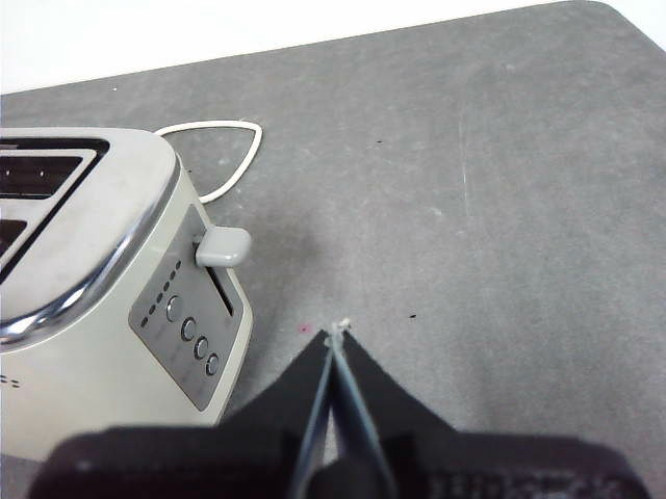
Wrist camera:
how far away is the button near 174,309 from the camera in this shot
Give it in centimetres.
25.7 centimetres, roughly.
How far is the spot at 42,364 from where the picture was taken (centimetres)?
It's roughly 20.6 centimetres from the lens.
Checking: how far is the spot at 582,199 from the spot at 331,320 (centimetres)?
Around 25.9 centimetres.
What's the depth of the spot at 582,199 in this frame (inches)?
That's 17.2 inches.
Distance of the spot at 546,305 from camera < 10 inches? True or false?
false
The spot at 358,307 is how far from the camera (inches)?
Approximately 15.4 inches.
